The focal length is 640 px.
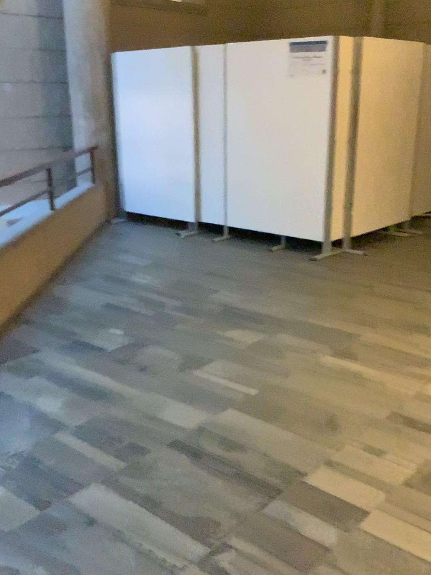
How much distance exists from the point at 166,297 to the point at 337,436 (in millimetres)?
2188

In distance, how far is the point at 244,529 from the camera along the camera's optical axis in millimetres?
2238

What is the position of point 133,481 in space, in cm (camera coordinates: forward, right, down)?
(252, -32, 76)

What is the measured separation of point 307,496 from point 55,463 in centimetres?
103

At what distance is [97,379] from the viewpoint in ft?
11.3

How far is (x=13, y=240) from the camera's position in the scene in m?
4.51

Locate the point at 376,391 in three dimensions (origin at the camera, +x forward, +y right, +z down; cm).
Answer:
(326, 82, 52)

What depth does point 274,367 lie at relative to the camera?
356 cm

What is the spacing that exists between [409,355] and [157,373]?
4.76 ft

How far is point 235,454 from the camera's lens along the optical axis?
8.87 ft

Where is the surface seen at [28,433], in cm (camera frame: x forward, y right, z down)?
(289, -84, 65)

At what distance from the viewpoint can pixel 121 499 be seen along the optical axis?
2.41 meters

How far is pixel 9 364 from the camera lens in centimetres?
363

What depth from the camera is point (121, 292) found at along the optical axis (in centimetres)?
488

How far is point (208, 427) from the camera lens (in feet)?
9.59
